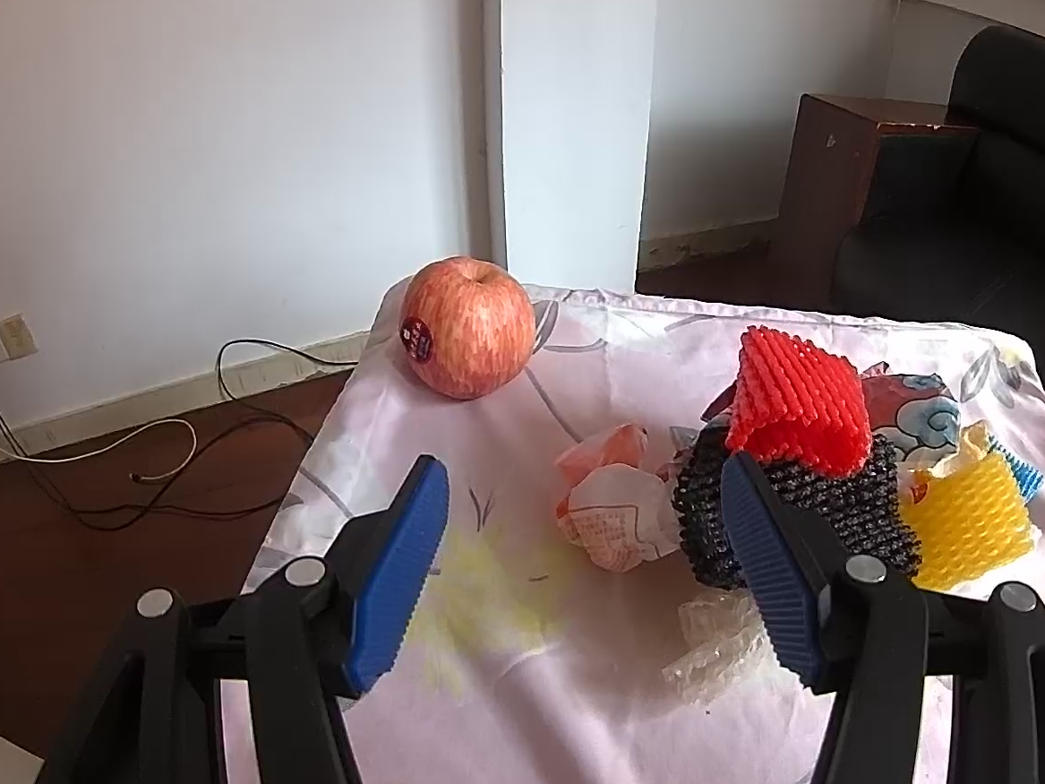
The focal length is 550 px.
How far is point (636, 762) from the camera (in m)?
0.164
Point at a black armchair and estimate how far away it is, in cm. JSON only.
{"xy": [1022, 202], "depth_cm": 90.6}
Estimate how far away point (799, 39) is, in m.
1.262
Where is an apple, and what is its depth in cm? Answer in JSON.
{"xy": [465, 320], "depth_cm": 29.6}
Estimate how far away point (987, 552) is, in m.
0.170
